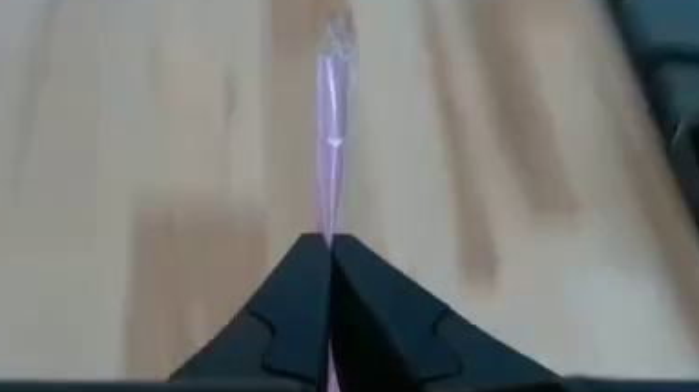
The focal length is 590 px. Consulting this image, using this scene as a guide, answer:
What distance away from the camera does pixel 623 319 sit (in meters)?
0.232

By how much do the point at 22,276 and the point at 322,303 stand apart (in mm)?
132

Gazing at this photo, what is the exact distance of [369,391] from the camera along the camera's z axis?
7.8 centimetres

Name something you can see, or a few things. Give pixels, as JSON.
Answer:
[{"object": "utensil", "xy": [331, 128]}]

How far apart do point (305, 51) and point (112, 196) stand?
101mm

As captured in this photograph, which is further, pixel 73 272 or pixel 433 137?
pixel 433 137

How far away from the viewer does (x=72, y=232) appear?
179 millimetres

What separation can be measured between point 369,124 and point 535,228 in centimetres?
7.5

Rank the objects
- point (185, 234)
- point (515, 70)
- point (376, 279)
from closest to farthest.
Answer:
point (376, 279)
point (185, 234)
point (515, 70)

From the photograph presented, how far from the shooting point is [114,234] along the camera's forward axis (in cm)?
18.3

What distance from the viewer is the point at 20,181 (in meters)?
0.181

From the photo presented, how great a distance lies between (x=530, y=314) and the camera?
0.721 ft

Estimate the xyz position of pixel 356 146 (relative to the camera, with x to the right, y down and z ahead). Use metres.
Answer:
(0.002, -0.019, 0.229)

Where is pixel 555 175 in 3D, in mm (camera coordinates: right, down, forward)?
(83, -9, 254)

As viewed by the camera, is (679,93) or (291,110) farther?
(679,93)

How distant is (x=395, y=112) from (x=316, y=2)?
2.48 inches

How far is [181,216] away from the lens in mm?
194

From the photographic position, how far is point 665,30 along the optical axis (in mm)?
319
